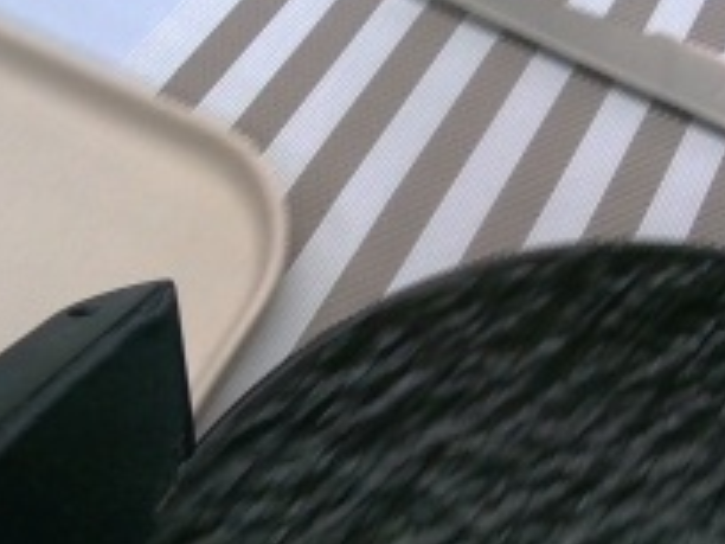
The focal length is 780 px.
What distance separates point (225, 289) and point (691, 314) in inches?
4.01

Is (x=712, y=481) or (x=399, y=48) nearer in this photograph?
(x=712, y=481)

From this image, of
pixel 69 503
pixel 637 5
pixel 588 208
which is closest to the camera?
pixel 69 503

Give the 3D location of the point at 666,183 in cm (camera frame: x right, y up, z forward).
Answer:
(7.5, 2.2, 18.2)

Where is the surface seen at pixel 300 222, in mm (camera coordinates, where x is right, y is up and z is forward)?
(-14, 12, 189)

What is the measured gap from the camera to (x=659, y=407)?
14.6 centimetres

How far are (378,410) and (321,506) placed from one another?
0.020m

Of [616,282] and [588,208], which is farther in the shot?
[588,208]

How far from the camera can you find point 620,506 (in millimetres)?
142

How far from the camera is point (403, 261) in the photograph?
182 mm

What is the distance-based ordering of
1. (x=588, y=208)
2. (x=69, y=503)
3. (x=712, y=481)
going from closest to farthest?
(x=69, y=503)
(x=712, y=481)
(x=588, y=208)

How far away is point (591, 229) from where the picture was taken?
0.588 ft

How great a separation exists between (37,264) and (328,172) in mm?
69

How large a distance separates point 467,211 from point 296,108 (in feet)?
0.172

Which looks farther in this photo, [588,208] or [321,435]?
[588,208]

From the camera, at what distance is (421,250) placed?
182 millimetres

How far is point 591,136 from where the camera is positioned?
19.0 cm

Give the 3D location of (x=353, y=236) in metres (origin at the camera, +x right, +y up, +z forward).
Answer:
(-0.001, 0.008, 0.186)

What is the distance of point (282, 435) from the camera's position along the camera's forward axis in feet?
0.484

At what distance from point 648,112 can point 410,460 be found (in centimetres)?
11.0

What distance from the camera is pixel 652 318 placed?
14.9cm

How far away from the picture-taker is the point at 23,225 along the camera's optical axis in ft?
0.640

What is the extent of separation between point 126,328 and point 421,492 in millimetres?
79
